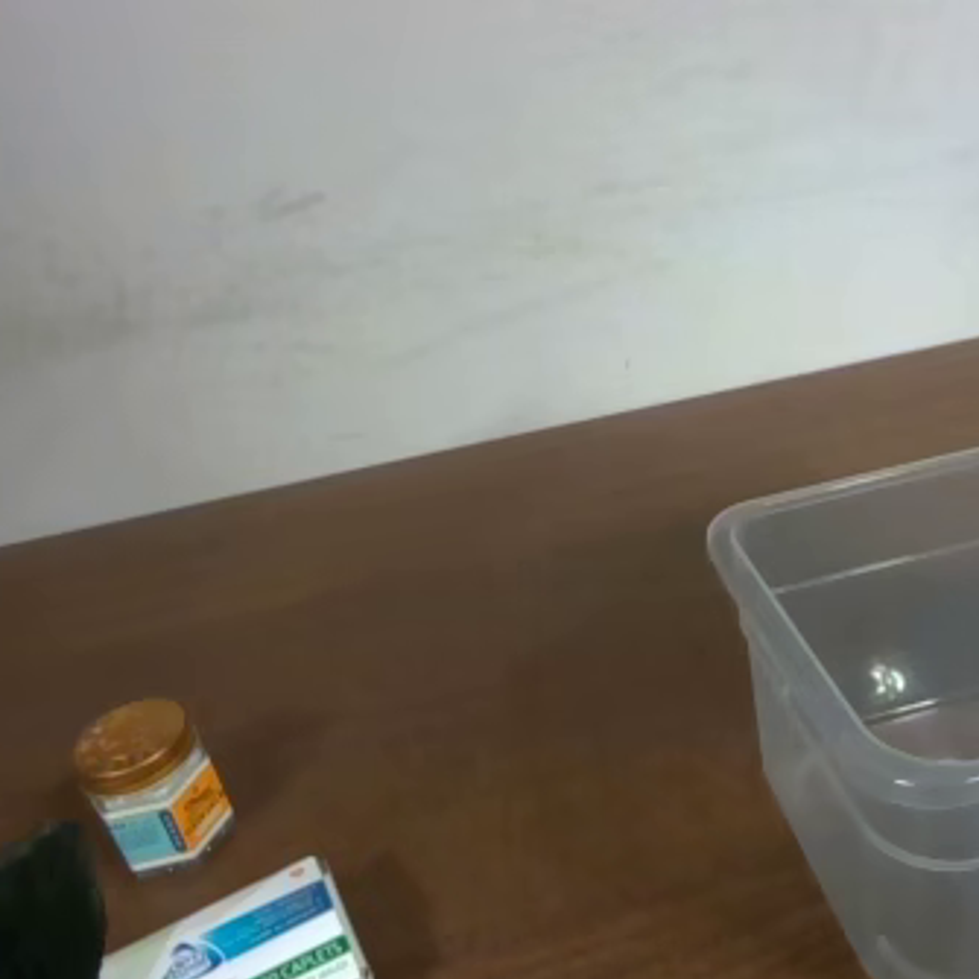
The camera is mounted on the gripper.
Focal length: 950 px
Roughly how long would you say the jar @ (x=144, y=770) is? close to 58mm
